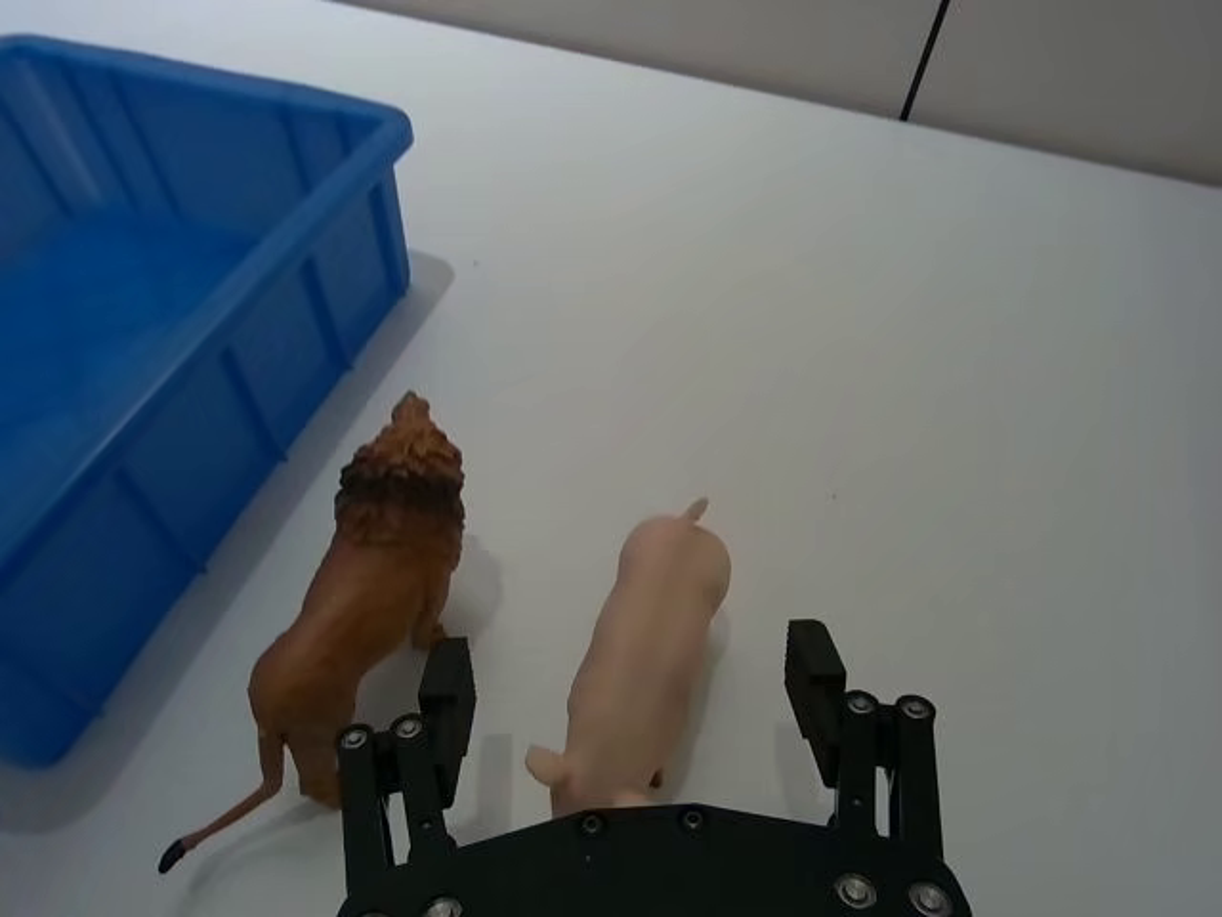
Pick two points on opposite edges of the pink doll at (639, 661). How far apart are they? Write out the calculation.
Actual span ≈ 3.1 cm
Edges: (590, 639), (700, 689)
Apparent span = √((700 - 590)² + (689 - 639)²) = 121 px
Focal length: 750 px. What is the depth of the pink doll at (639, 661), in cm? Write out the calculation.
Depth = focal length × actual span / apparent span = 750 × 3.1 / 121 = 19.2 cm
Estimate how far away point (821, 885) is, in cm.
10.1
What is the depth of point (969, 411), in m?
0.293
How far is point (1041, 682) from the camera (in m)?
0.223
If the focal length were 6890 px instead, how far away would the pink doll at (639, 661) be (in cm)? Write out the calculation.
Depth = focal length × actual span / apparent span = 6890 × 3.1 / 121 = 176.5 cm
